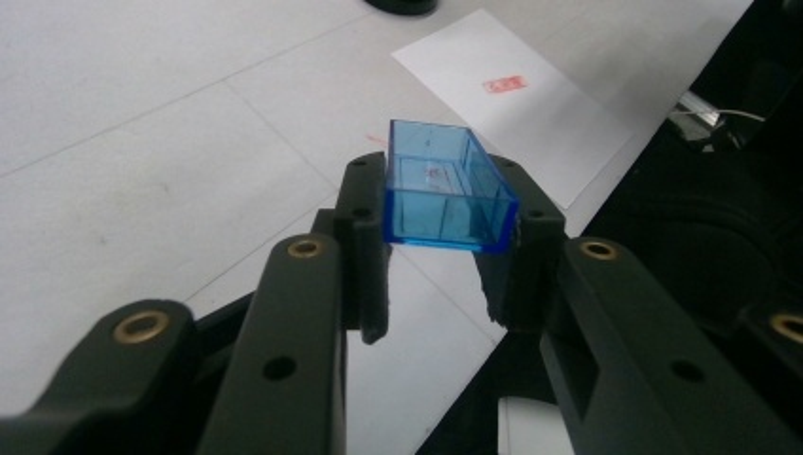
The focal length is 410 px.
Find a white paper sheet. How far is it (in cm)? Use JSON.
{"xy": [550, 127], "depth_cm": 27.2}
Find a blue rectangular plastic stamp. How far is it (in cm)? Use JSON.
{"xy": [449, 198], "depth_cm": 8.8}
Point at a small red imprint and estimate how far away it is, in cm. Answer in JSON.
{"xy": [514, 82], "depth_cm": 28.5}
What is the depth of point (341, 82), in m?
0.245
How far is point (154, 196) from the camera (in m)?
0.182
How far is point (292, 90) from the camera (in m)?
0.232
